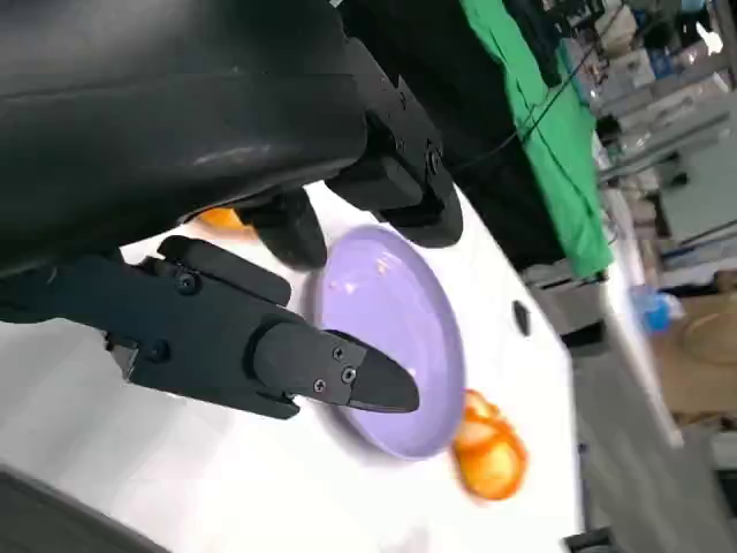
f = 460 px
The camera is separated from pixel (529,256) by 35.5 in.
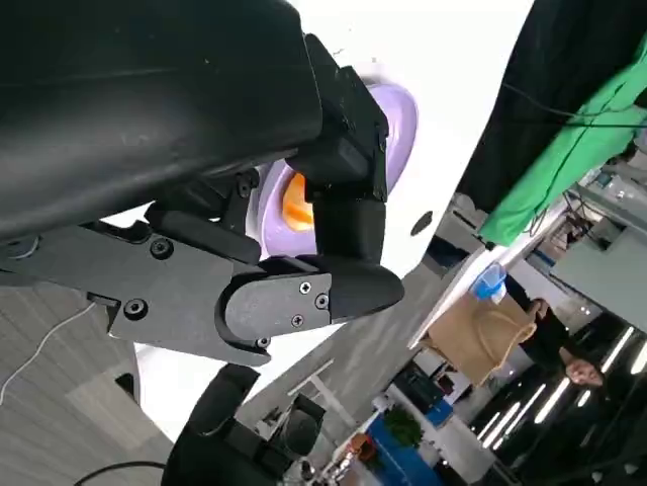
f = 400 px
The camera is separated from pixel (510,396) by 210.4 in.
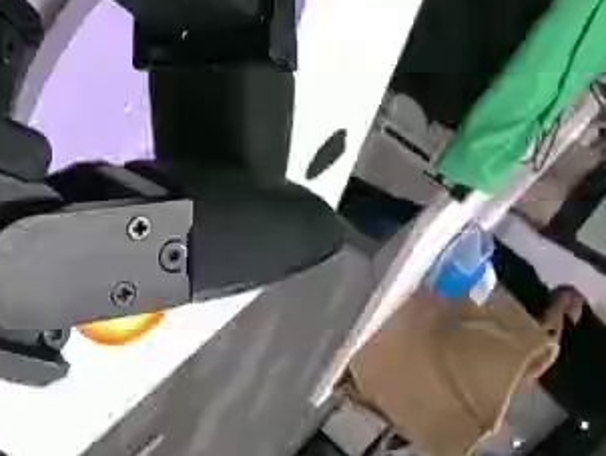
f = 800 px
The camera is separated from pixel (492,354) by 55.2 in.
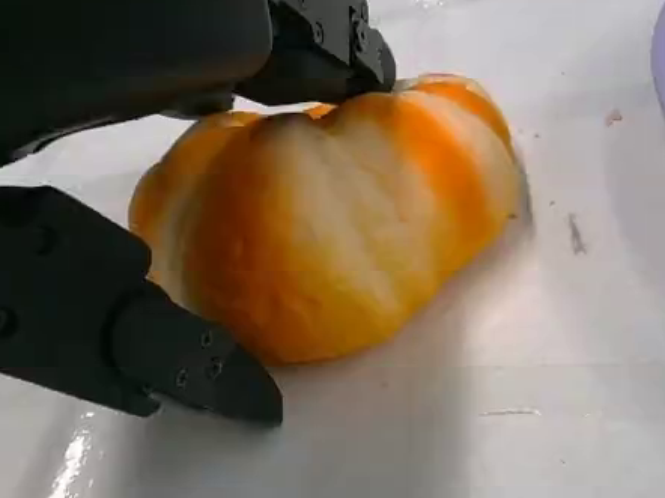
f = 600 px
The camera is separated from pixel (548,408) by 5.0 in.
